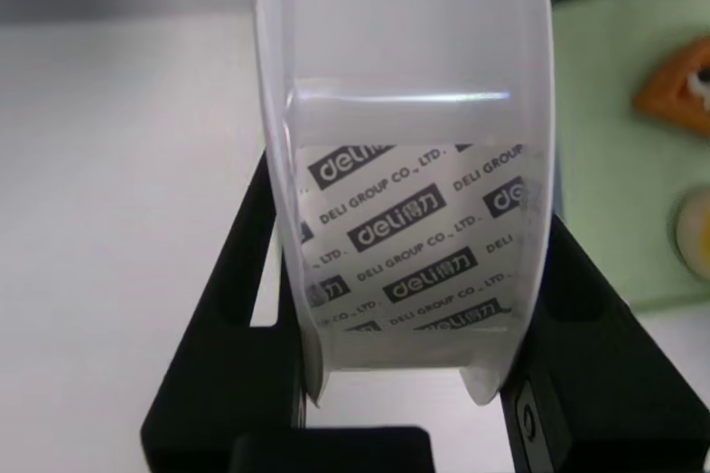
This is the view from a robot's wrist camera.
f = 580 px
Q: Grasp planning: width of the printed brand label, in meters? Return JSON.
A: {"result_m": 0.031}
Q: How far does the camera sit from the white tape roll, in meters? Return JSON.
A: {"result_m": 0.077}
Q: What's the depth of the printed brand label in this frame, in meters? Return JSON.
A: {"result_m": 0.080}
